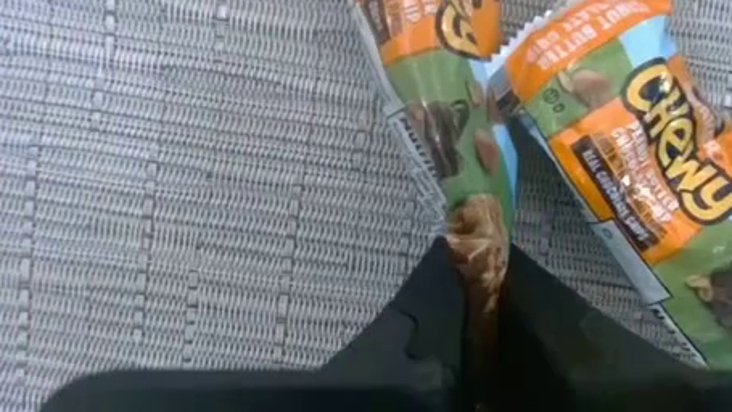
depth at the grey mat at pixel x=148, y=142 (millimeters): 115
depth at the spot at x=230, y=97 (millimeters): 112
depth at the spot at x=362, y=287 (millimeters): 116
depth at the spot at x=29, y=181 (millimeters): 117
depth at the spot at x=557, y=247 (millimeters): 111
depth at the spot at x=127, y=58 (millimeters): 112
